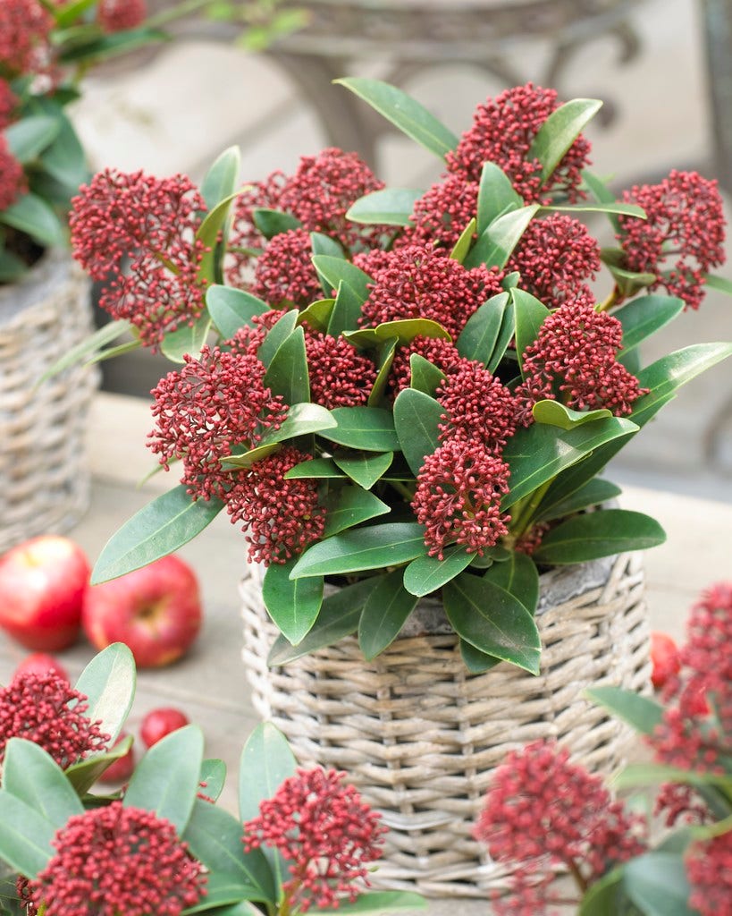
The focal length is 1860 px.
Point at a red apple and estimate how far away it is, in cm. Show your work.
Pixel: (147, 612)
Endpoints: (82, 624), (199, 600)
Span in pixels = √((199 − 82)² + (624 − 600)²) = 119 px
Real span ≈ 8.0 cm
Distance = focal length × real span ÷ span in pixels = 1860 × 8.0 ÷ 119 = 125.0 cm
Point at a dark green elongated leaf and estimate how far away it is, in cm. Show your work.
Pixel: (363, 549)
Endpoints: (290, 573), (424, 535)
Span in pixels = √((424 − 290)² + (573 − 535)²) = 139 px
Real span ≈ 6.7 cm
Distance = focal length × real span ÷ span in pixels = 1860 × 6.7 ÷ 139 = 89.7 cm
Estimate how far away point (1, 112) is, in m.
1.351
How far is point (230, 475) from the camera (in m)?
0.908
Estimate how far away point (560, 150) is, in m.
0.985
